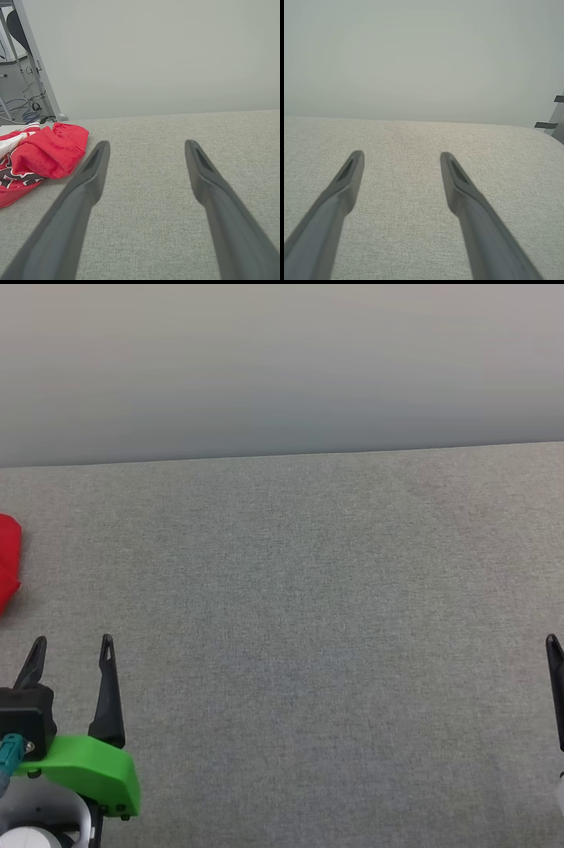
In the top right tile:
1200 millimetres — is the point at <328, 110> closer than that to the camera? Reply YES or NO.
YES
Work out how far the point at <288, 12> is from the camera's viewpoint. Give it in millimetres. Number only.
492
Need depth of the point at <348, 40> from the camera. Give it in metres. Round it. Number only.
0.53
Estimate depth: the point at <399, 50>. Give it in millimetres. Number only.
547
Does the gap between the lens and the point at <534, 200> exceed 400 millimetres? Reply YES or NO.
NO
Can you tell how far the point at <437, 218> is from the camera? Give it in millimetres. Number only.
250
